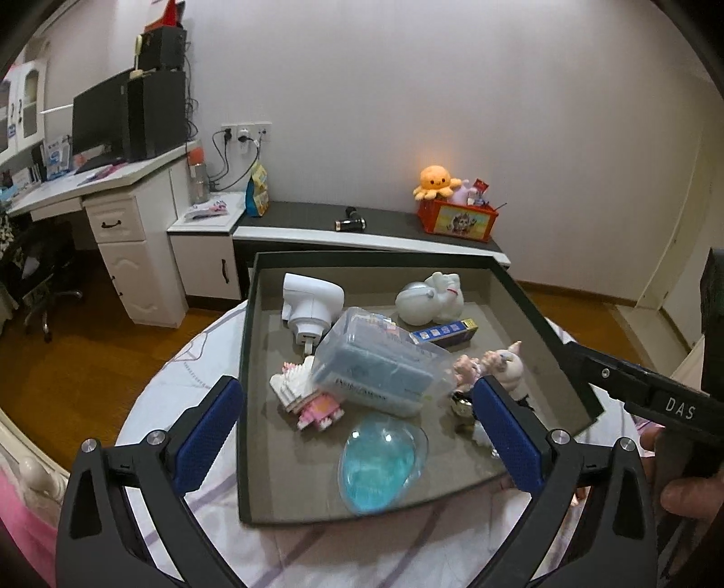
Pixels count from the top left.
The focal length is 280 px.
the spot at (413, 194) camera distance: 1.281 m.
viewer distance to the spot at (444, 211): 1.114 m.
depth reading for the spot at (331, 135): 1.089 m.
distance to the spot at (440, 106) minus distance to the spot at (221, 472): 0.845 m.
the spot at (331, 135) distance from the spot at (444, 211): 0.602 m.
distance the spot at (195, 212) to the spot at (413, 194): 1.008 m.
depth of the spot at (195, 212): 1.005 m.
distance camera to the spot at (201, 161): 1.008 m.
